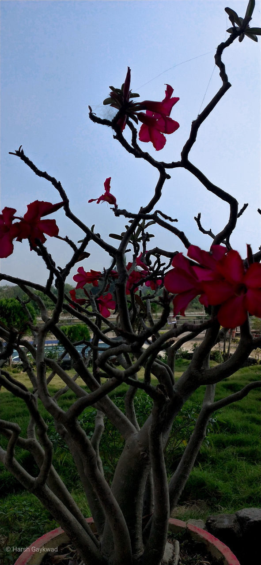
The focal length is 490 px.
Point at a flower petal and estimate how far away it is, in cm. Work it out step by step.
Pixel: (232, 267)
Edges: (228, 251), (236, 284)
Span in pixels = √((236 − 228)² + (284 − 251)²) = 34 px
Physical span ≈ 2.8 cm
Depth = focal length × physical span ÷ span in pixels = 490 × 2.8 ÷ 34 = 40.4 cm
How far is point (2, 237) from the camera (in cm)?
51.8
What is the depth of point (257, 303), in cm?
40.6
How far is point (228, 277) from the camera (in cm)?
41.8
